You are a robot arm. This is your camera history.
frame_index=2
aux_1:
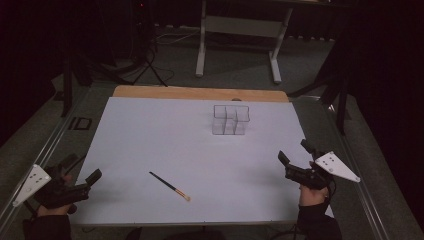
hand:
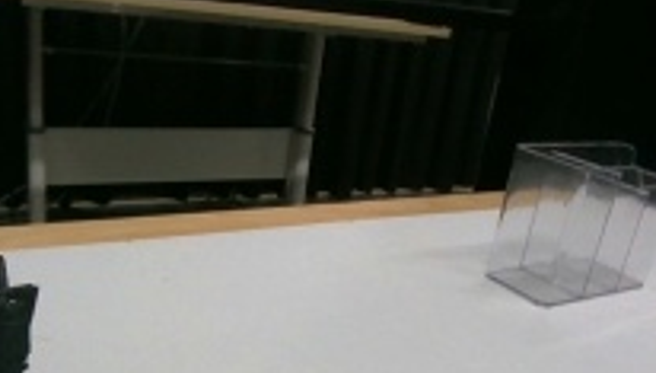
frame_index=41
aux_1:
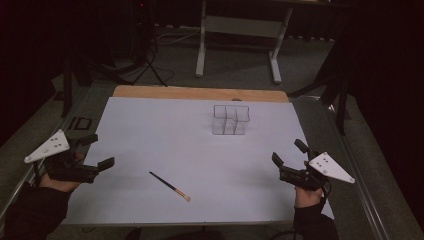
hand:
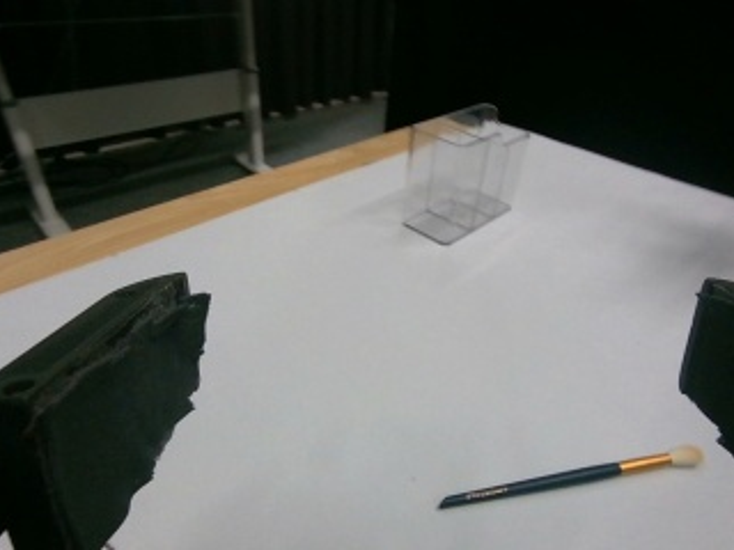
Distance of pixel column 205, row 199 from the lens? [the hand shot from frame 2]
approximately 247 cm

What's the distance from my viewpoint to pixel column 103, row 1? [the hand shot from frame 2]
approximately 128 cm

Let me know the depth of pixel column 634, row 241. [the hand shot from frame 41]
approximately 51 cm

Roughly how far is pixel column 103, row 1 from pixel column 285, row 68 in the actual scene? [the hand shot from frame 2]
approximately 107 cm

